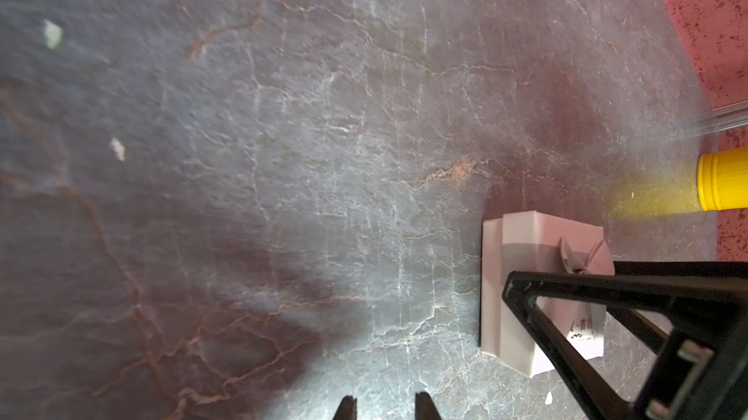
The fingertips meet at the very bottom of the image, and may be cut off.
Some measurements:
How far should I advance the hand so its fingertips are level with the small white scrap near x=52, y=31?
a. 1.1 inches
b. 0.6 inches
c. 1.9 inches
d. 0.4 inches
a
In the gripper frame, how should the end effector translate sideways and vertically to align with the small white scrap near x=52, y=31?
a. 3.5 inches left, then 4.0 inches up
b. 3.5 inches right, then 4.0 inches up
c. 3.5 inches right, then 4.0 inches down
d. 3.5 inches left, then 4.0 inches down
a
